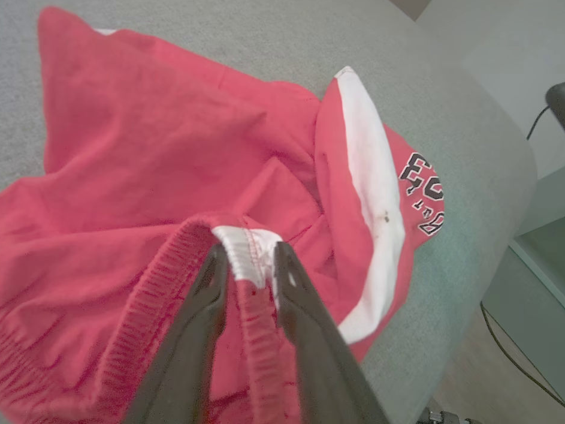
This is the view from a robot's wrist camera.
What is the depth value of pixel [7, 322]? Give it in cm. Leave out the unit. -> 9.4
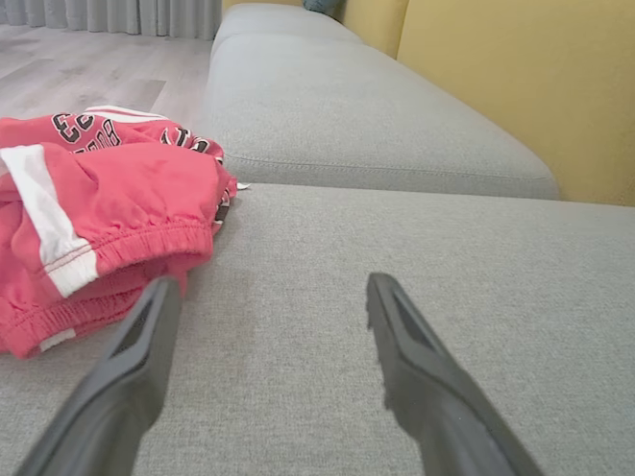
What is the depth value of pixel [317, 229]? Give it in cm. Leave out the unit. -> 39.1
